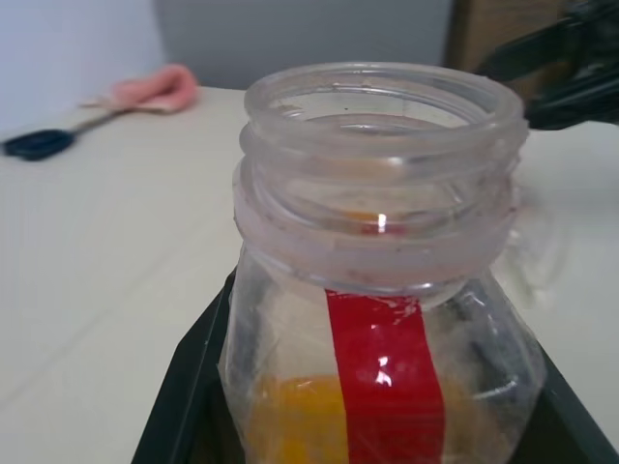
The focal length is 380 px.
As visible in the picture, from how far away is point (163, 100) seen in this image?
561 mm

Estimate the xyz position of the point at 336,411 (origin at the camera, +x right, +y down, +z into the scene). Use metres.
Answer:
(0.005, 0.032, 0.067)

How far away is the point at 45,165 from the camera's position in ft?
1.429

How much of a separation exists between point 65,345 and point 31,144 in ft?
1.177

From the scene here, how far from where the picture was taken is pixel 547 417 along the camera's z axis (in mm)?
61

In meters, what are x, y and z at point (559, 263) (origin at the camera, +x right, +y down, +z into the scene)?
(0.181, 0.022, 0.271)

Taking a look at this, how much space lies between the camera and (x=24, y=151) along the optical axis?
0.454 m

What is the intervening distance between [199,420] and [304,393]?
0.064ft

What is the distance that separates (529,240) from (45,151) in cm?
52.3

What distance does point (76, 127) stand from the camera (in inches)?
20.86

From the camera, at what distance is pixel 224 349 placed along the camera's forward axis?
0.222 feet

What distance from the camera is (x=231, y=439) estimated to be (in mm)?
66

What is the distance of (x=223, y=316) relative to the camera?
7.5 cm

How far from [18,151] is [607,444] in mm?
576

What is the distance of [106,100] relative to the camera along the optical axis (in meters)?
0.585

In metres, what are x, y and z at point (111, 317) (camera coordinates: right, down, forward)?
(-0.128, 0.055, 0.246)
